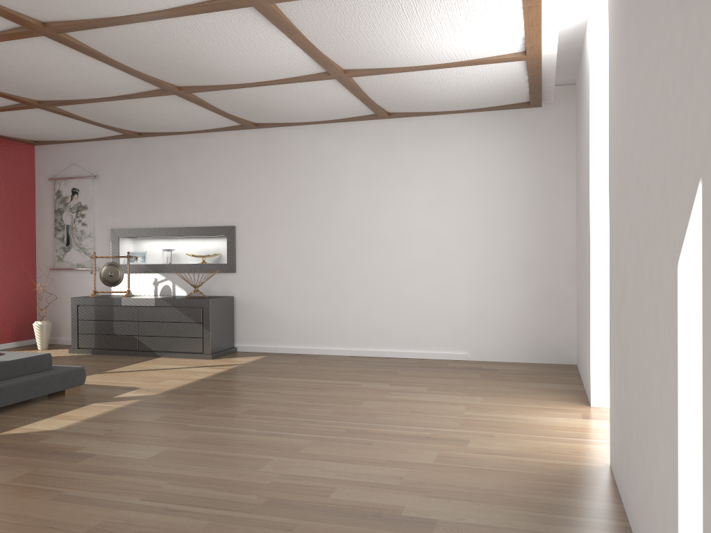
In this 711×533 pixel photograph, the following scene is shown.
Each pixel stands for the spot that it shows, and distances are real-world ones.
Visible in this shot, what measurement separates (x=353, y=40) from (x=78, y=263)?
16.4 ft

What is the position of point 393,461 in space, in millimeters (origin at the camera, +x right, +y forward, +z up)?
(184, 2992, -950)

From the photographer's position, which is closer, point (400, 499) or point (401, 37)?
point (400, 499)

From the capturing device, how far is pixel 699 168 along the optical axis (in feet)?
4.08

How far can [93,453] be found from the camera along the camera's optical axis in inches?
124

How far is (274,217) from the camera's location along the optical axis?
21.6 feet

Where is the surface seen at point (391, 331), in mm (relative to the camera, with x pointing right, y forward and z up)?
(361, 6221, -656)

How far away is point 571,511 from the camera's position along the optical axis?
2382 millimetres

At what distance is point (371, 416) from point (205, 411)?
1084 mm

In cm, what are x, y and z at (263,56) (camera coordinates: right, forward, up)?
(-61, 408, 139)

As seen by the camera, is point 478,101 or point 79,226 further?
point 79,226

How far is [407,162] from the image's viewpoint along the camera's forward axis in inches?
242

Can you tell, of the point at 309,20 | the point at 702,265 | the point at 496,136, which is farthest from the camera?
the point at 496,136

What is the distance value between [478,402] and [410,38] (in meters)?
2.42

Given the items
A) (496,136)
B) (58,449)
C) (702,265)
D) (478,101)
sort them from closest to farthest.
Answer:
(702,265) < (58,449) < (478,101) < (496,136)

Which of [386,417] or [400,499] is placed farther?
[386,417]

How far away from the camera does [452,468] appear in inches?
114

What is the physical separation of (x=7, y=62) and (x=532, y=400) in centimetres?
426

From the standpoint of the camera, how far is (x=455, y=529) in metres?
2.23

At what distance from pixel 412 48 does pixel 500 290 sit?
277cm

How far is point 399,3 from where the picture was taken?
3.28m

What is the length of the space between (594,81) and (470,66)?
0.86 meters

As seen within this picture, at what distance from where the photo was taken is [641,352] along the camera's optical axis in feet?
6.48
